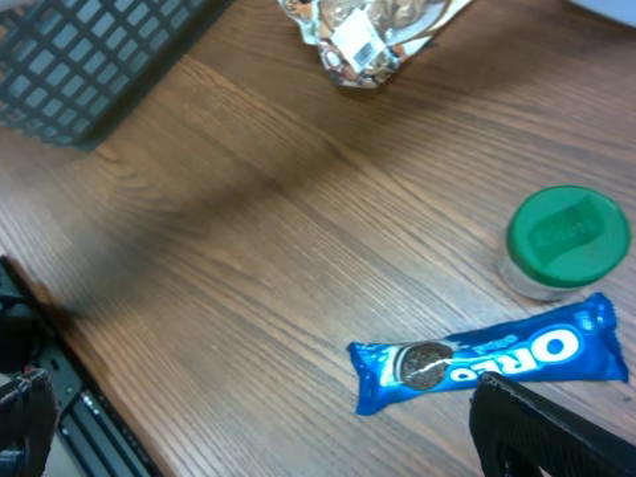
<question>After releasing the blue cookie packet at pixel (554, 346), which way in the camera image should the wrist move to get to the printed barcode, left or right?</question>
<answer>Left.</answer>
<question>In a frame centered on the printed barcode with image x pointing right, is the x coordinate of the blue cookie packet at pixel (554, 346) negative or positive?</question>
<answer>Positive.</answer>
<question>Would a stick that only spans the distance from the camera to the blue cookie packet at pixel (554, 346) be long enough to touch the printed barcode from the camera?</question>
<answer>No.</answer>
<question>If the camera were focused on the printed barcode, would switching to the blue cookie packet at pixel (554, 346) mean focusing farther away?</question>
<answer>No.</answer>
